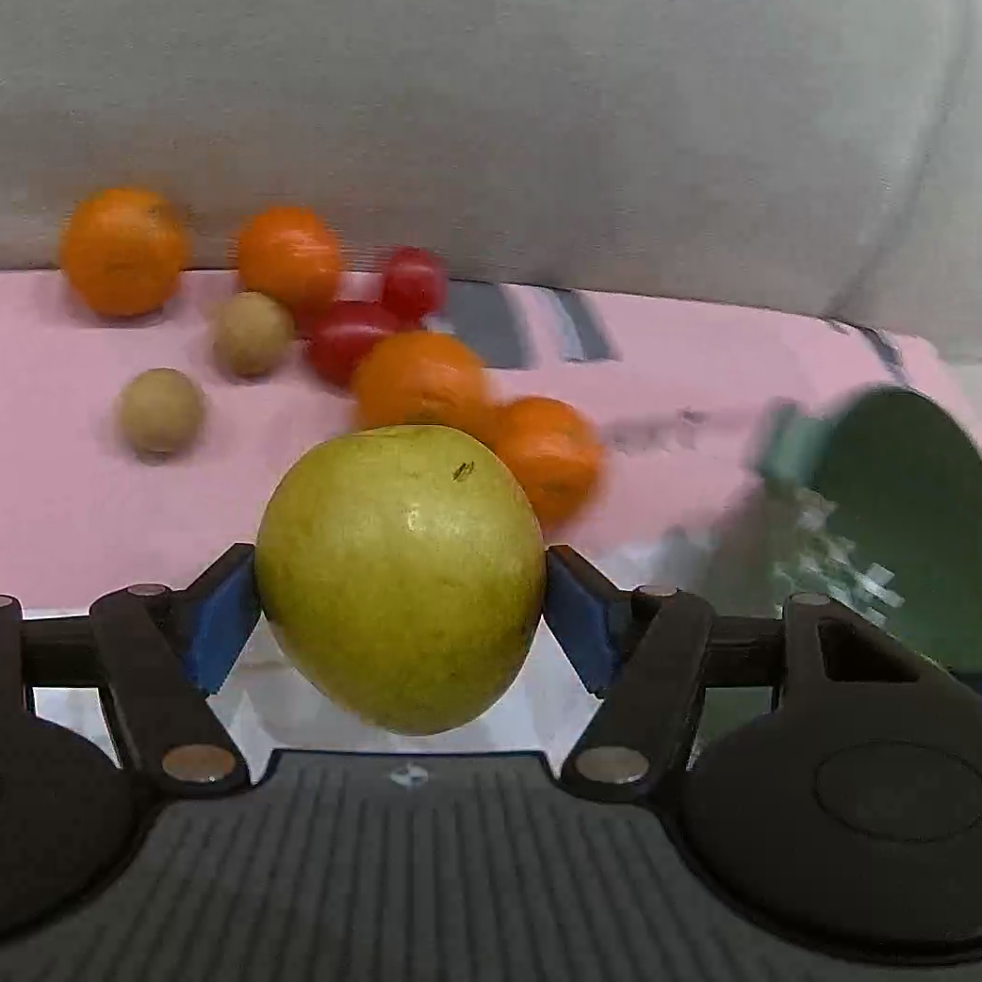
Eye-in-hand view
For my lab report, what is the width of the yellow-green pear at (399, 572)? Best guess: 0.056 m.
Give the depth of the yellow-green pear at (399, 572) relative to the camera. The camera is 0.118 m from the yellow-green pear at (399, 572).
